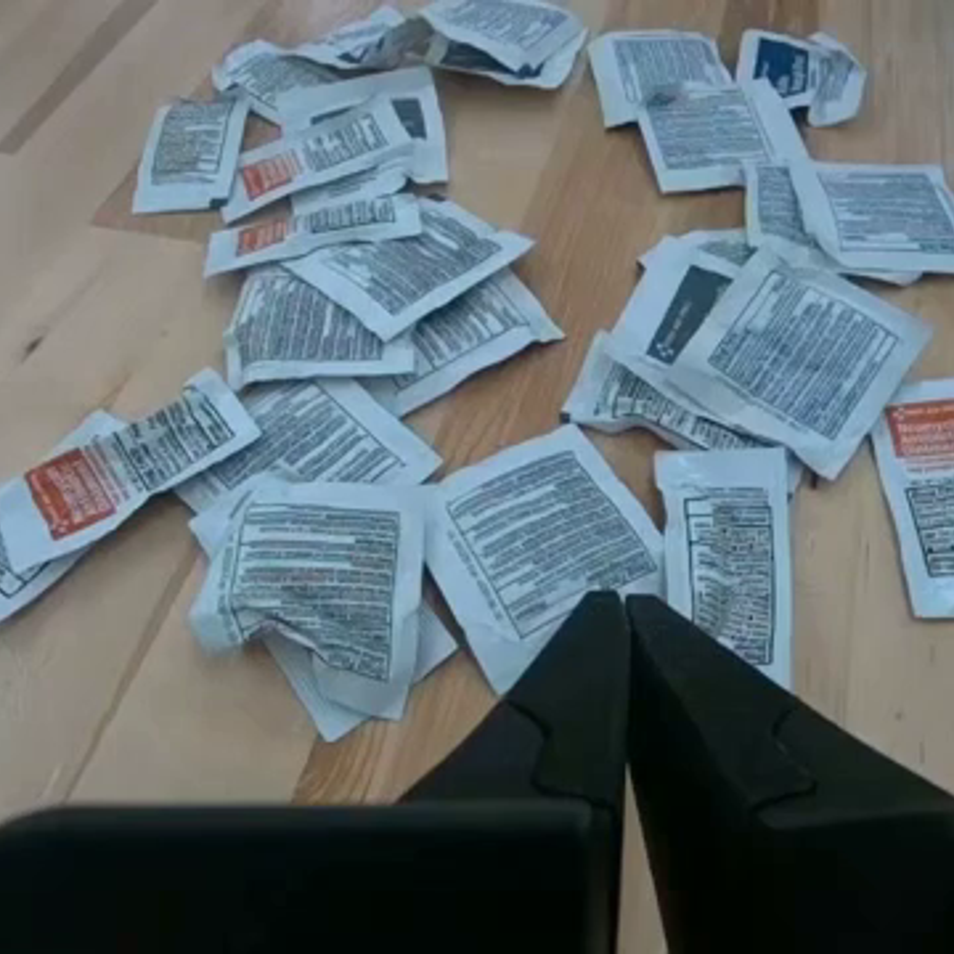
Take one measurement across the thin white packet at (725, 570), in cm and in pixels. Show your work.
Actual span: about 2.8 cm
Edge pixels: (666, 574), (790, 567)
Span in pixels = sqrt((790 - 666)^2 + (574 - 567)^2) = 124 px
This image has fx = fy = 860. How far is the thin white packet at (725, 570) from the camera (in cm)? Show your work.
Depth = focal length * actual span / span in pixels = 860 * 2.8 / 124 = 19.4 cm
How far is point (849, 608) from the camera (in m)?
0.187
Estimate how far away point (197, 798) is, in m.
0.168
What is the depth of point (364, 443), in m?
0.210
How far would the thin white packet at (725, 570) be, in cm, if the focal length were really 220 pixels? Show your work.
Depth = focal length * actual span / span in pixels = 220 * 2.8 / 124 = 5.0 cm
